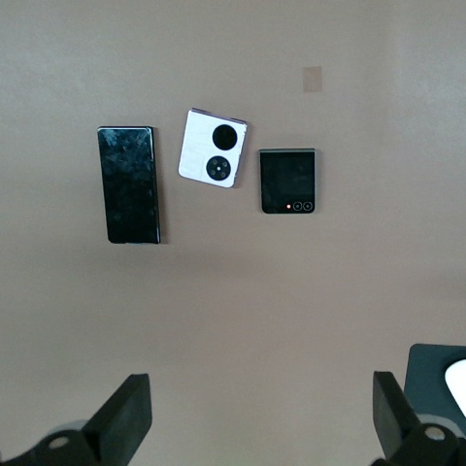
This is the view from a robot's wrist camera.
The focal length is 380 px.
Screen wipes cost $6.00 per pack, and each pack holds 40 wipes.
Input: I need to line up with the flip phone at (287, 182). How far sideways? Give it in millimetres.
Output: About 10 millimeters to the right, I think.
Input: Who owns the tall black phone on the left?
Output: The photo can't tell us who owns it.
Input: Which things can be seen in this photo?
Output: Three phones, a dark pad, a white rounded object and two gripper fingers.
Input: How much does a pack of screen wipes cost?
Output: A pack of screen wipes costs $6.00.
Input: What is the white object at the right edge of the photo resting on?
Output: It is resting on a dark pad.
